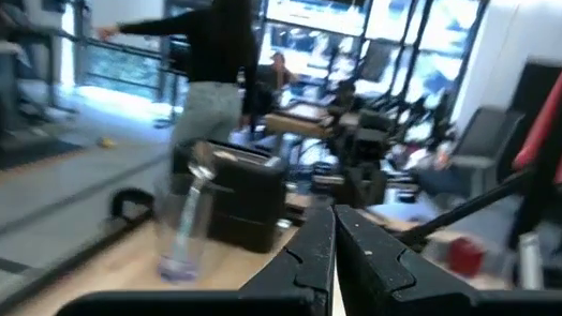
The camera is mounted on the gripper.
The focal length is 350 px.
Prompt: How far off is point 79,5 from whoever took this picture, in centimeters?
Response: 394.2 cm

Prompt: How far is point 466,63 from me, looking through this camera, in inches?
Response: 137.0 in

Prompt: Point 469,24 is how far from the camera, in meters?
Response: 3.402 m

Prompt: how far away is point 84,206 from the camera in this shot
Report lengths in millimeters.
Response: 2384 mm

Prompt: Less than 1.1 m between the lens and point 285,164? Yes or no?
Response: yes

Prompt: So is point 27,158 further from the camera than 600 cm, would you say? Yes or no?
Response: no

